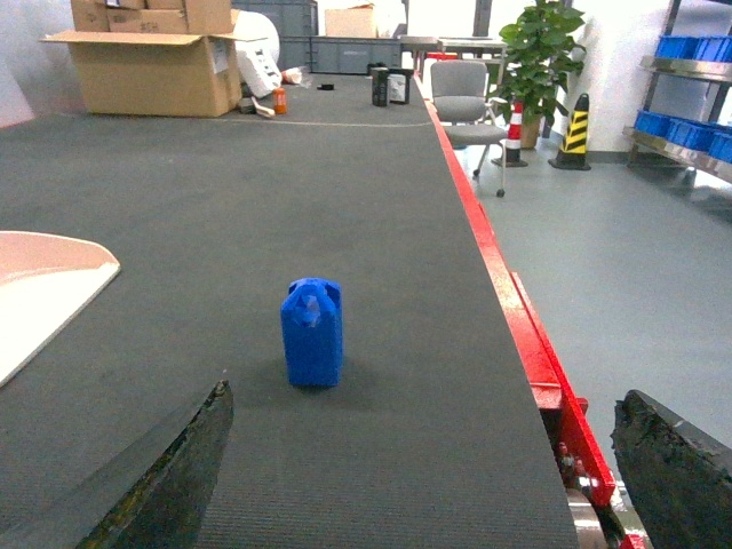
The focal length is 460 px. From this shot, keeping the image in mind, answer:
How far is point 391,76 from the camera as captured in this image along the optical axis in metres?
1.81

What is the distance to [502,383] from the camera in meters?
0.42

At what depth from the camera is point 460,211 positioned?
828mm

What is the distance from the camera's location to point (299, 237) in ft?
2.35

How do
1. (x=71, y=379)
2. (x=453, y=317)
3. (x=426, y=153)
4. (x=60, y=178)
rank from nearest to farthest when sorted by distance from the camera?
1. (x=71, y=379)
2. (x=453, y=317)
3. (x=60, y=178)
4. (x=426, y=153)

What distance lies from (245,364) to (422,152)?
2.932ft

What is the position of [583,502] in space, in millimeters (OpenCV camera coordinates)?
(149, 155, 321)

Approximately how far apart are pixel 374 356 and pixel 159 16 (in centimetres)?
147.2

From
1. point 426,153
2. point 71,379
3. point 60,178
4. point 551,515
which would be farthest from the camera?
point 426,153

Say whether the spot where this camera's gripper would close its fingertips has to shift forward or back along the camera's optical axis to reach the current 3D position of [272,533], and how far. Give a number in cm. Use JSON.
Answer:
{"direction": "forward", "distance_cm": 19.9}

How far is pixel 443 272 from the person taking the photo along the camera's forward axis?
61.6cm

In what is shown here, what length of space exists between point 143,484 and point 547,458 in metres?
0.34

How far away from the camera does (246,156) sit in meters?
1.13

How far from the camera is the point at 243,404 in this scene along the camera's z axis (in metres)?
0.39

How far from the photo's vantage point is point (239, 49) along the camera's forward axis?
1.80 meters

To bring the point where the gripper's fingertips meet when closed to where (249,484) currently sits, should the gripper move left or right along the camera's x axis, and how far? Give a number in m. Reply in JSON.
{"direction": "left", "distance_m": 0.097}

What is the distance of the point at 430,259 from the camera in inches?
25.71

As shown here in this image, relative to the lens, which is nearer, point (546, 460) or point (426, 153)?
point (546, 460)

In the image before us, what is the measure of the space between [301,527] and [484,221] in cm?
58.5

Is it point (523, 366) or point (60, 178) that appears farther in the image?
point (60, 178)

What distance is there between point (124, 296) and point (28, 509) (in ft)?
0.92

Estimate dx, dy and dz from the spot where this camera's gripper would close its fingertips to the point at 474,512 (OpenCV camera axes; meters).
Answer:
(0.060, 0.134, 0.210)

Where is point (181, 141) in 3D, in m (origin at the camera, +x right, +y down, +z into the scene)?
(-0.525, -0.394, 1.255)

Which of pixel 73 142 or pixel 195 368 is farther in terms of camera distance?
pixel 73 142

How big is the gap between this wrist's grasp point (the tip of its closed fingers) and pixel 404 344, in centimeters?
37.2

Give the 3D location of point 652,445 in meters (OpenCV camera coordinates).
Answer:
(0.051, 0.030, 0.083)

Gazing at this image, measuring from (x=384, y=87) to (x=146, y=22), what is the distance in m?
0.84
